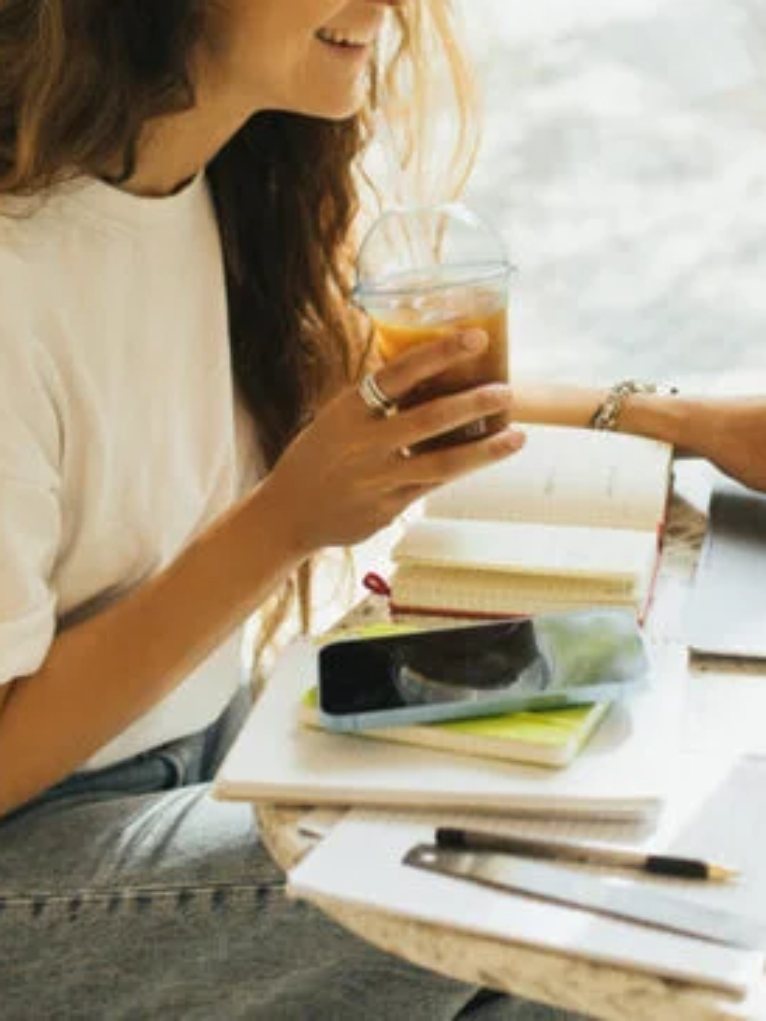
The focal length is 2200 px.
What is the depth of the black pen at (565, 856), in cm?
119.0
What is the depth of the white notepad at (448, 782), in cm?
125.9
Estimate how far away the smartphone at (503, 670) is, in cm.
133.3
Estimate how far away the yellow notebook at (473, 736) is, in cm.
127.4
